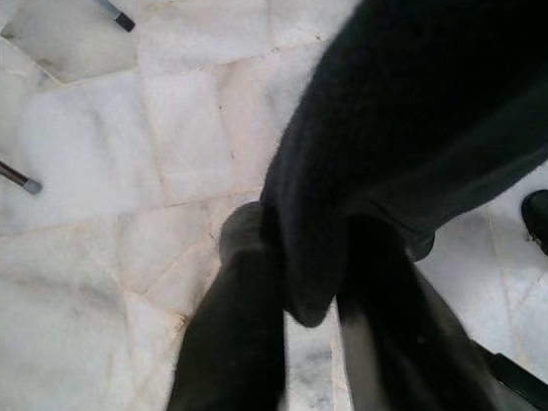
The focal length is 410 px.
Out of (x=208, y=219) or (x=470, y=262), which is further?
(x=208, y=219)

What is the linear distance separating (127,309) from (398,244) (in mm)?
770

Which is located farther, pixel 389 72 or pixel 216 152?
pixel 216 152

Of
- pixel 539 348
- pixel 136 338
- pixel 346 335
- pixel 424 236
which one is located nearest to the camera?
pixel 346 335

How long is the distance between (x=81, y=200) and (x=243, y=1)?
19.73 inches

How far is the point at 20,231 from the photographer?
821 millimetres

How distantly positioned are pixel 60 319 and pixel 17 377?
0.150 meters

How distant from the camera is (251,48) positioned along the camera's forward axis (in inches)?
29.94

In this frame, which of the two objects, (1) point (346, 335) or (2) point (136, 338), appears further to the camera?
(2) point (136, 338)

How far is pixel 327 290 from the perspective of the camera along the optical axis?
0.074 metres

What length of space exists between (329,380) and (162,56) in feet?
2.220

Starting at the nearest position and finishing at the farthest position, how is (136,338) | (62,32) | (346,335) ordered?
1. (346,335)
2. (136,338)
3. (62,32)

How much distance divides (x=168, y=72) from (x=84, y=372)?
59.9 centimetres

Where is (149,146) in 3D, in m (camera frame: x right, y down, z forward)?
(-0.241, -0.115, 0.780)

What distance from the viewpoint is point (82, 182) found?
80.2cm

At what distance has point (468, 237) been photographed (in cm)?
65.1

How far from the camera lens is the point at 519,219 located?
641 millimetres

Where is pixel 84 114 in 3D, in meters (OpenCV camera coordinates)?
(-0.384, -0.185, 0.817)

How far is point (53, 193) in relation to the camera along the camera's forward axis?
814mm

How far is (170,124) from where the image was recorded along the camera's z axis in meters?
0.776

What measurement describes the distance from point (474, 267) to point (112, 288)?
64.6 centimetres

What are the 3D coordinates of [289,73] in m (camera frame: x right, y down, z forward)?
(0.029, -0.242, 0.741)

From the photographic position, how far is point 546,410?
0.288 m
